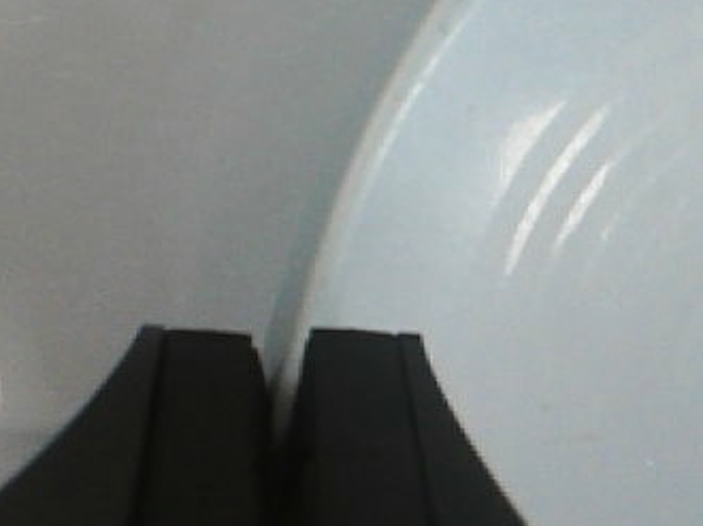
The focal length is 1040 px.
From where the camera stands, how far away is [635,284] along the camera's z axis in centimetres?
15.5

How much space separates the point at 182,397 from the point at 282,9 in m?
0.070

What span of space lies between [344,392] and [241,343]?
0.046 feet

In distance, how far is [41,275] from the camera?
0.148 m

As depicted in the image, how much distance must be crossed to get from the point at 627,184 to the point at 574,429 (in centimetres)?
3.6

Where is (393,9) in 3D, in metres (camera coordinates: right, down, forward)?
(0.006, -0.038, 0.156)

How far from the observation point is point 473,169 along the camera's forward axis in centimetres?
13.9

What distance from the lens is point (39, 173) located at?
0.144m

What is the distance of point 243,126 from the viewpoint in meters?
0.153

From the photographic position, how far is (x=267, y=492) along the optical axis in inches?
3.57

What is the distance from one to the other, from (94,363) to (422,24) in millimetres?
70

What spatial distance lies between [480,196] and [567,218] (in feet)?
0.048

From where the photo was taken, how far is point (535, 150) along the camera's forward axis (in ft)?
0.470

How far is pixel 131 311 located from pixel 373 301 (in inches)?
1.59

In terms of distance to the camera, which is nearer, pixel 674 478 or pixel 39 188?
pixel 39 188

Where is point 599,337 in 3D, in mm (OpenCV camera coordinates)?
(35, 10, 154)

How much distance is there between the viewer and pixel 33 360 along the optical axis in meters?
0.151

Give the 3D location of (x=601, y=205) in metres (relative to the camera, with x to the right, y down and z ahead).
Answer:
(0.035, -0.008, 0.149)

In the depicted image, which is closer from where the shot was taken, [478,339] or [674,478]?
[478,339]

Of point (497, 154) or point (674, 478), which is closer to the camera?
point (497, 154)

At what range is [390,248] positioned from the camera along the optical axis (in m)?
0.134
